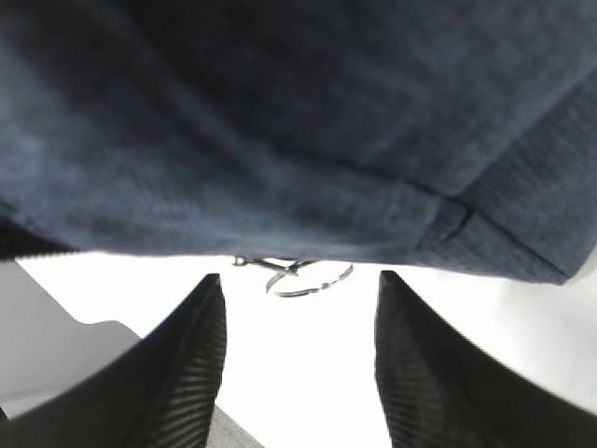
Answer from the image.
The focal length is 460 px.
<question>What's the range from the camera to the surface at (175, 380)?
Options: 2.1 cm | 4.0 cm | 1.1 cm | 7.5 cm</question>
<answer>7.5 cm</answer>
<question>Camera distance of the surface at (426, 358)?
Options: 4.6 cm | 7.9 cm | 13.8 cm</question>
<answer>7.9 cm</answer>
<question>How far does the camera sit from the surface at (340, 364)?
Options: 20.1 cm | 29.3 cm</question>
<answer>20.1 cm</answer>
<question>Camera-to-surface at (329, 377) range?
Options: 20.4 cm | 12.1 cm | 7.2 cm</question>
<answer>20.4 cm</answer>
